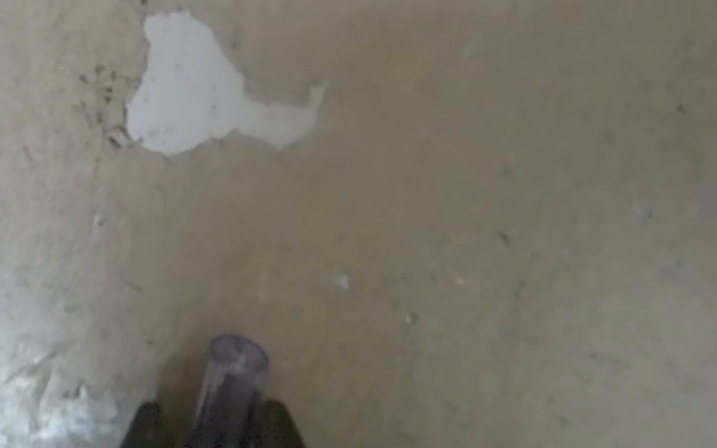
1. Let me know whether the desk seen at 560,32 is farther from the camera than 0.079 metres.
yes
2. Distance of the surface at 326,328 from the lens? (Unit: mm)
around 103 millimetres
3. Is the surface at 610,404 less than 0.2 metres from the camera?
yes
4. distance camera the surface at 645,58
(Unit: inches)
around 4.1 inches
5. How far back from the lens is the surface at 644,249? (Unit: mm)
around 112 millimetres
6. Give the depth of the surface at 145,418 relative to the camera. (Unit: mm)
around 92 millimetres
